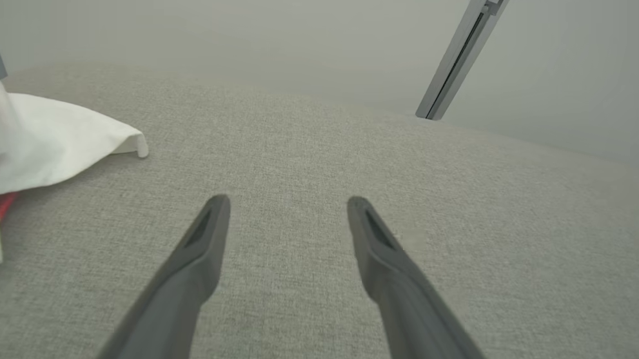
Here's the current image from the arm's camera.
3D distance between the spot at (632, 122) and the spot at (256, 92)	85.3 cm
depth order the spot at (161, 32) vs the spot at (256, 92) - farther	the spot at (161, 32)
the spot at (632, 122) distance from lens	72.7 cm
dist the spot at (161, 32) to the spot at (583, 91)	90.2 cm
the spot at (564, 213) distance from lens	29.4 cm
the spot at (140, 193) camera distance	20.7 cm
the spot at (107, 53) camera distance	67.6 cm
